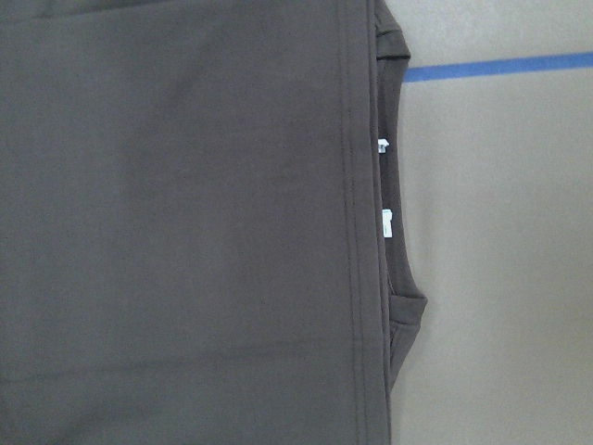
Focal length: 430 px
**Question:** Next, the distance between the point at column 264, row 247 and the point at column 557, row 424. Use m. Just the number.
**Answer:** 0.227

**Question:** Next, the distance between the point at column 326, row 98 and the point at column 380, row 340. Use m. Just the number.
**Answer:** 0.169

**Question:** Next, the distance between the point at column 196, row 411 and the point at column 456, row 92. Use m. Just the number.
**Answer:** 0.288

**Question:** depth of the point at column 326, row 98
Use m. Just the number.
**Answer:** 0.298

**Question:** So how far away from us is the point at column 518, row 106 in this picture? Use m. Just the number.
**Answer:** 0.285

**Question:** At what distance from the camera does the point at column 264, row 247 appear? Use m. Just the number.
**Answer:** 0.303

